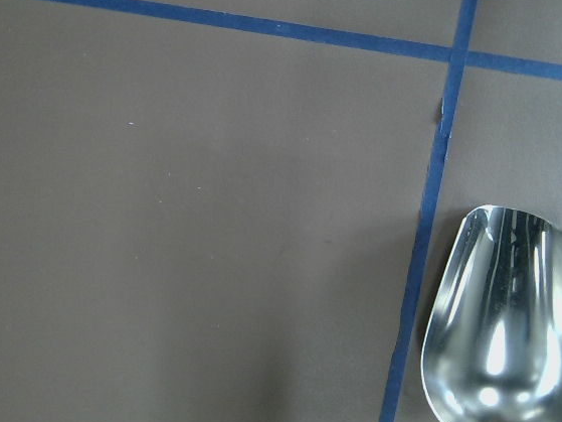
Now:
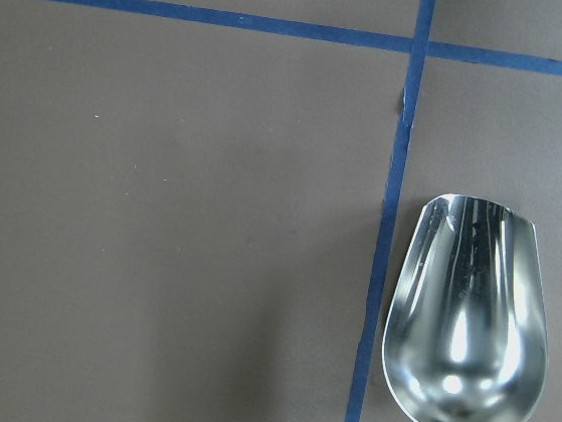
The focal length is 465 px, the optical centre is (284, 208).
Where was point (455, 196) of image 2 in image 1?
[494, 208]
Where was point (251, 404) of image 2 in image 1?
[283, 412]
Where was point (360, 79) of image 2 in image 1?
[397, 88]
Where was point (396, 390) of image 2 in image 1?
[433, 401]
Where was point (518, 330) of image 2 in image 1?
[558, 345]
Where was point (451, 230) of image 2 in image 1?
[490, 241]
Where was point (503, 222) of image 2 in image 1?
[543, 234]
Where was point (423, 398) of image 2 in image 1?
[459, 410]
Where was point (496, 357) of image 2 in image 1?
[534, 370]
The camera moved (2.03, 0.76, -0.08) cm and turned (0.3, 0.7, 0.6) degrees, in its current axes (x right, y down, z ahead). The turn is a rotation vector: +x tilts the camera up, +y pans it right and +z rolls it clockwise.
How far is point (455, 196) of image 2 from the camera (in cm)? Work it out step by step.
Match in image 1: (494, 208)
Lens distortion: small
Corrected for the turn = (494, 208) rotated by (-0.3, -0.7, -0.6) degrees = (487, 208)
Disparity in x = 487 - 455 = 32 px
Pixels from centre = 487 - 284 = 203 px
Depth = (focal length * move right - pixels from centre * move ahead) / disparity = (465 * 2.03 - 203 * (-0.08)) / 32 = (943.95 - (-16.24)) / 32 = 960.19 / 32 = 30.0 cm
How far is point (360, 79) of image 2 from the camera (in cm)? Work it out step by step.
Match in image 1: (397, 88)
Lens distortion: small
Corrected for the turn = (397, 88) rotated by (-0.3, -0.7, -0.6) degrees = (390, 90)
Disparity in x = 390 - 360 = 30 px
Pixels from centre = 390 - 284 = 106 px
Depth = (focal length * move right - pixels from centre * move ahead) / disparity = (465 * 2.03 - 106 * (-0.08)) / 30 = (943.95 - (-8.48)) / 30 = 952.43 / 30 = 31.7 cm
